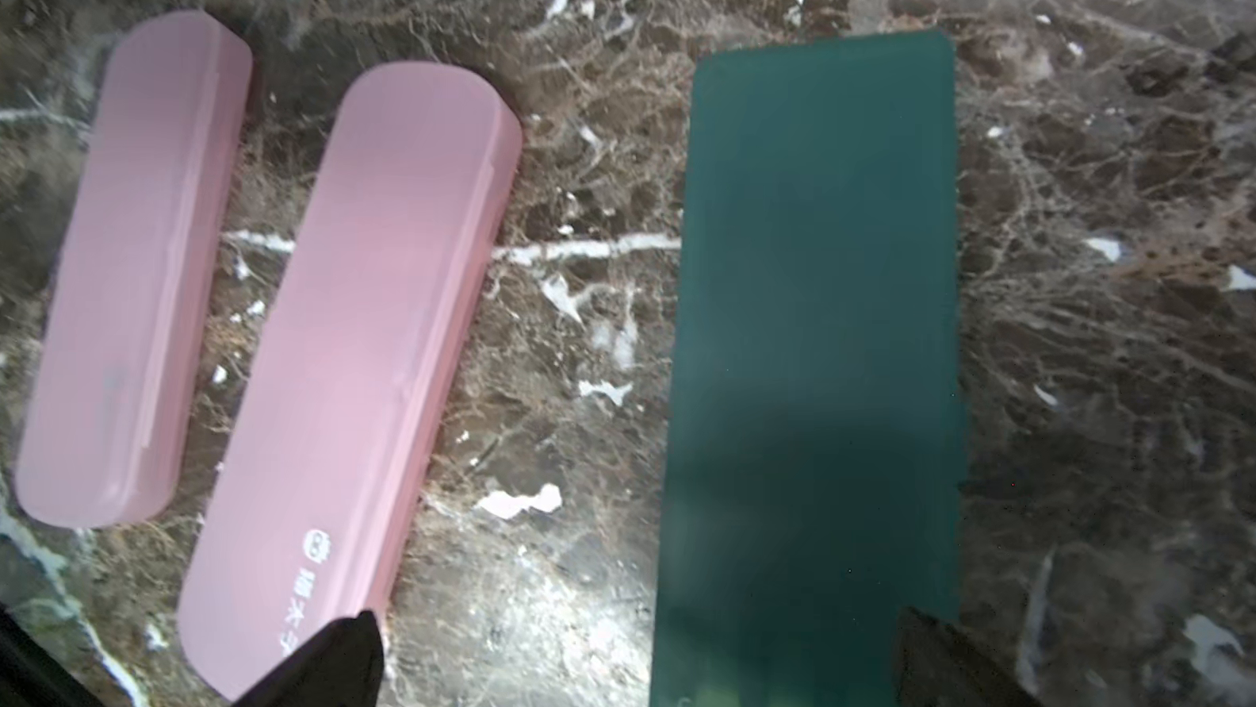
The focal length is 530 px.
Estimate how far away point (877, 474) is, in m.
0.124
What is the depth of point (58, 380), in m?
0.231
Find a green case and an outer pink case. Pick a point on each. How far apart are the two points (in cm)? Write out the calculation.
Green case: at (818, 411), depth ≈ 13.1 cm
Outer pink case: at (311, 507), depth ≈ 18.3 cm
Gap across the image ≈ 16.0 cm
Depth gap = 18.3 - 13.1 = 5.2 cm
Distance = √(gap across the image² + depth gap²) = √(16.0² + 5.2²) = 16.8 cm
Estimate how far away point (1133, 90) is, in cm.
14.5
